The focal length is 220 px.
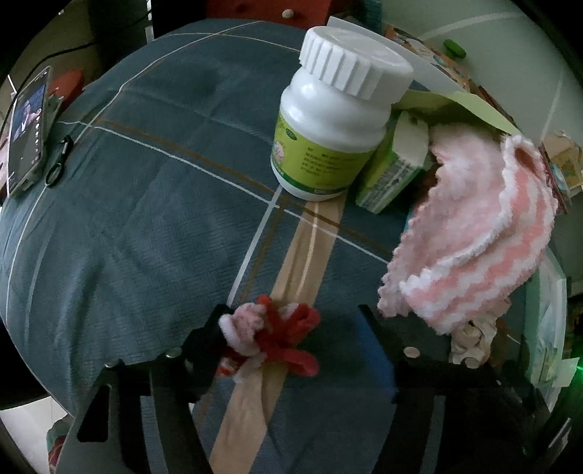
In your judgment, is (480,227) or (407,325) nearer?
(480,227)

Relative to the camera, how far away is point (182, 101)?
14.8cm

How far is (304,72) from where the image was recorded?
0.073 meters

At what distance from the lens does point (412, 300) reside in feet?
0.340

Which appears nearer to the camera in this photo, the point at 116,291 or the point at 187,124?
the point at 116,291

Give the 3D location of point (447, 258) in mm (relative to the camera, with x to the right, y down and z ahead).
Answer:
(68, 3, 79)

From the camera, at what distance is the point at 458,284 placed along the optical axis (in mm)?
82

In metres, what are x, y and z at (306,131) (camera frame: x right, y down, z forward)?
(0.007, -0.054, 0.091)

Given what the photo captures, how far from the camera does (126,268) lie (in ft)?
0.355

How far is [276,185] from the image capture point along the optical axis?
0.467 ft

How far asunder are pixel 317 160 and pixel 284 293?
0.240 ft

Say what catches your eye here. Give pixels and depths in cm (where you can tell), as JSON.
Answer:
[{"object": "pink-and-white striped towel", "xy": [473, 248], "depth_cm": 6.6}, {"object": "phone", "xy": [26, 128]}, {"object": "white bottle", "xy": [335, 131], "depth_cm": 8.7}, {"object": "green box", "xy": [393, 175], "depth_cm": 11.0}]

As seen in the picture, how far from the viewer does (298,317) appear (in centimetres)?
11.3

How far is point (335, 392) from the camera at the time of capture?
0.111 m

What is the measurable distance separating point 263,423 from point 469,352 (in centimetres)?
14.9

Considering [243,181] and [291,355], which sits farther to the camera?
[243,181]

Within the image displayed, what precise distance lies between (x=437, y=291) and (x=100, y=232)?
200 millimetres

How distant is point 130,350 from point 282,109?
0.154 m
